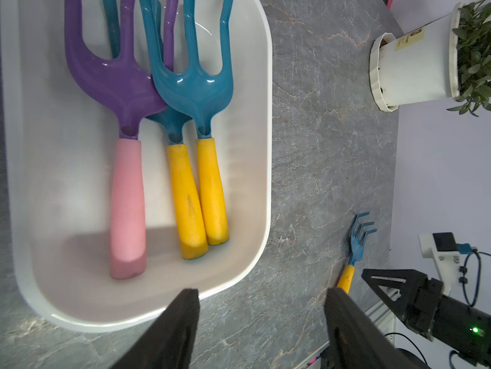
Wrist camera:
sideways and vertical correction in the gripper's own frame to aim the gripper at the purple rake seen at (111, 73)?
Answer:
Left: 4.2 in and up: 3.4 in
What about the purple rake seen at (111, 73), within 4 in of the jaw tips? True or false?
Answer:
False
